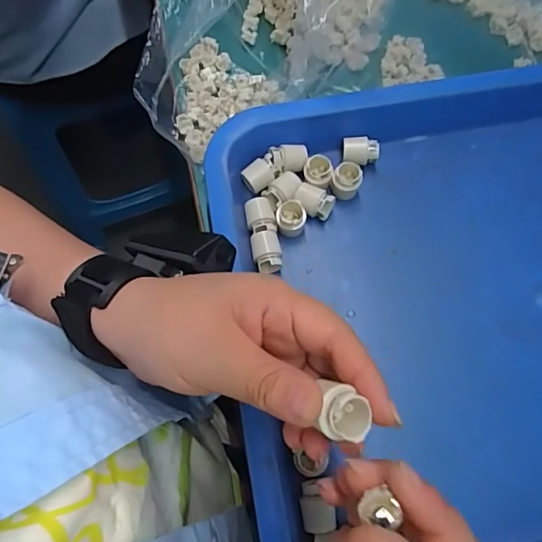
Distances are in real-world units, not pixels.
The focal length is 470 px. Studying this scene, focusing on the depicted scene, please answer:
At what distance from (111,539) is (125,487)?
0.070ft

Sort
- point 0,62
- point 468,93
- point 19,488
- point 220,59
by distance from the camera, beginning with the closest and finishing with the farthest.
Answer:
point 19,488, point 468,93, point 220,59, point 0,62

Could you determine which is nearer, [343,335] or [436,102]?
[343,335]

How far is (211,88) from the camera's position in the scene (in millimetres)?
386

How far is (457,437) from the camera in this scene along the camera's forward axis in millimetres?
330

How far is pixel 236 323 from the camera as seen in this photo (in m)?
0.205

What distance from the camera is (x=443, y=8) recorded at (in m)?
0.429

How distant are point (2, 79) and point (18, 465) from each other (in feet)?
1.958

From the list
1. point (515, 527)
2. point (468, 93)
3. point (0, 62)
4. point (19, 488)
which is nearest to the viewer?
point (19, 488)

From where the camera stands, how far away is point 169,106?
38.7cm

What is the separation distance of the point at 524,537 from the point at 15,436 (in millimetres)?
297

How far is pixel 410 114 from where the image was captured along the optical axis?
0.361 metres

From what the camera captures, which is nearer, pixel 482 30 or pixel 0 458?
pixel 0 458

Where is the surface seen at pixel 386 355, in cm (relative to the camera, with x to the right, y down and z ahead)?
(8.6, 6.3, 35.2)

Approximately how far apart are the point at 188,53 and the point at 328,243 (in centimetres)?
20.0

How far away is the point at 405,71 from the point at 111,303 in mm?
314

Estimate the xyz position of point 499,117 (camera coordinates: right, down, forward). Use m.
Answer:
(0.183, -0.123, 0.379)

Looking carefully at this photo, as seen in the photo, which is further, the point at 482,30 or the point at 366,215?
the point at 482,30

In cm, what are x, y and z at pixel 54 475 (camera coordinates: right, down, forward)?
(-8.2, 7.8, 18.0)

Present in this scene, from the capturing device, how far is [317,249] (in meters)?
0.357

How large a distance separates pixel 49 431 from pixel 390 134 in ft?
1.019

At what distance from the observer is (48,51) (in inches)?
23.36

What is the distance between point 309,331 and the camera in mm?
202
